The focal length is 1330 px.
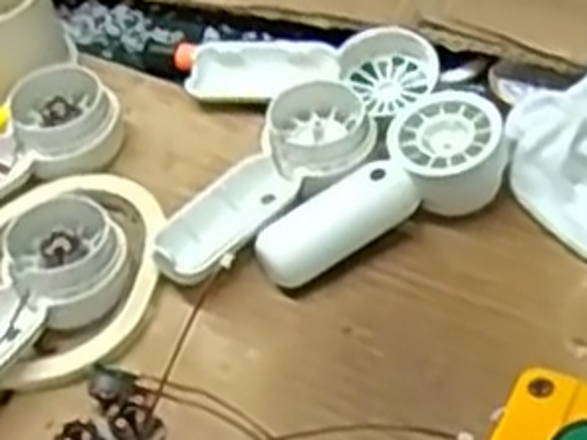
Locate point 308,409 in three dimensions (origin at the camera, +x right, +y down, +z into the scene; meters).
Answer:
(0.006, 0.068, 0.484)

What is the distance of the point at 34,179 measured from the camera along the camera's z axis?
577 millimetres

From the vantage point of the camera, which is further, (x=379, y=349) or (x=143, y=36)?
(x=143, y=36)

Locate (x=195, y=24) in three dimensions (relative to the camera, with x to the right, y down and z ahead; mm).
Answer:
(-48, -96, 655)

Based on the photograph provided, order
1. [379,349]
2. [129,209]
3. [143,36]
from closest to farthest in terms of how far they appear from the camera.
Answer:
[379,349], [129,209], [143,36]

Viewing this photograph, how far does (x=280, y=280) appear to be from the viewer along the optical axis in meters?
0.522

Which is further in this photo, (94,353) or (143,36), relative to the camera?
(143,36)

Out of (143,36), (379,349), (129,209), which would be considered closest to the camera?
(379,349)

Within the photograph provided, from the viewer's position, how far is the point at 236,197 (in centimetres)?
54.9

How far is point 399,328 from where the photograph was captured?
0.506 metres

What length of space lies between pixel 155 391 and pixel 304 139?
0.126m

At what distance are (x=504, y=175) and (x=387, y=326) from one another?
0.277ft

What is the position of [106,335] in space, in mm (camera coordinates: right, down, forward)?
(-71, 44, 519)

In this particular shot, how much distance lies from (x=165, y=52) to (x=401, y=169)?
0.156m

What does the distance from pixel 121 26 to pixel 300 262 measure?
7.90 inches

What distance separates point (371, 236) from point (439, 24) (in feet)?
0.415

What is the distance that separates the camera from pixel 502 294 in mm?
509

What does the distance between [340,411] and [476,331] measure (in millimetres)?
61

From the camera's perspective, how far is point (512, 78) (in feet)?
1.972

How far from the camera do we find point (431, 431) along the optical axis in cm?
47.3

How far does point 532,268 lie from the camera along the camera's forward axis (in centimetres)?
51.5

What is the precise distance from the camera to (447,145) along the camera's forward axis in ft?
1.752
